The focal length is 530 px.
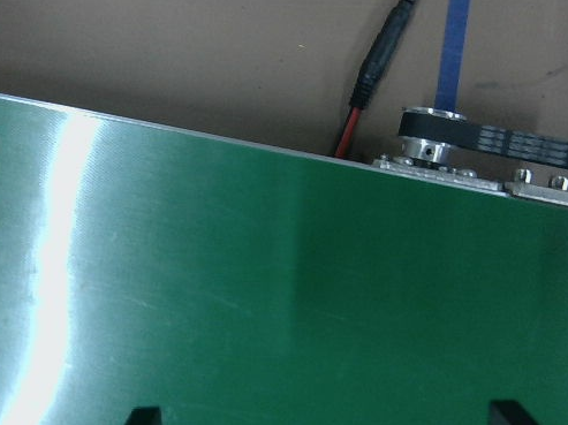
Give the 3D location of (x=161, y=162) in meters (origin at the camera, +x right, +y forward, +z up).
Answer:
(-0.047, 0.203, 0.019)

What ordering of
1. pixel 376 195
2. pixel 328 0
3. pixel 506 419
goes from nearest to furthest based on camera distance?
pixel 506 419 < pixel 376 195 < pixel 328 0

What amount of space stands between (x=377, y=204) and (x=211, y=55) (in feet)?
0.399

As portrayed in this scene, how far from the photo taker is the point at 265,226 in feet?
0.670

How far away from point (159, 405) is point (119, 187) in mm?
89

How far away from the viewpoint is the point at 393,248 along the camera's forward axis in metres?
0.203

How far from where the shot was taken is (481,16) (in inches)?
10.15

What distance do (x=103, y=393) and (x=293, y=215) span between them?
0.106 metres

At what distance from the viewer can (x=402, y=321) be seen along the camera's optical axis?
0.677 feet

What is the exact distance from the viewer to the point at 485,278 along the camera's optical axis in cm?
20.3

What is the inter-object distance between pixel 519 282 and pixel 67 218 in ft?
0.576

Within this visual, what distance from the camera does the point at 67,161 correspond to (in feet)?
0.672

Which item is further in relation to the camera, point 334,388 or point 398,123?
point 398,123

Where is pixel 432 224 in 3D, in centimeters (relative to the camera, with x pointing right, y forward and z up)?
(5.6, 20.1, -0.4)

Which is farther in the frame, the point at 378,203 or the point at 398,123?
the point at 398,123

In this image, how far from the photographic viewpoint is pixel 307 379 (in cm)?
21.0

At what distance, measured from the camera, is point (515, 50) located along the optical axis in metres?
0.259

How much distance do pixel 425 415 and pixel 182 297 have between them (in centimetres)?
10.7

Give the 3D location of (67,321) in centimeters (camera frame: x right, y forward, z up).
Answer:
(-8.6, 21.2, -4.4)

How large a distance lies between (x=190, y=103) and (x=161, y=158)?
0.074 metres

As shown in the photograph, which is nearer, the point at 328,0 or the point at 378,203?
the point at 378,203

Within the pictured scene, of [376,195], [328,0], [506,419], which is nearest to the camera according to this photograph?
[506,419]

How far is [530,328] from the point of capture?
20.4 centimetres
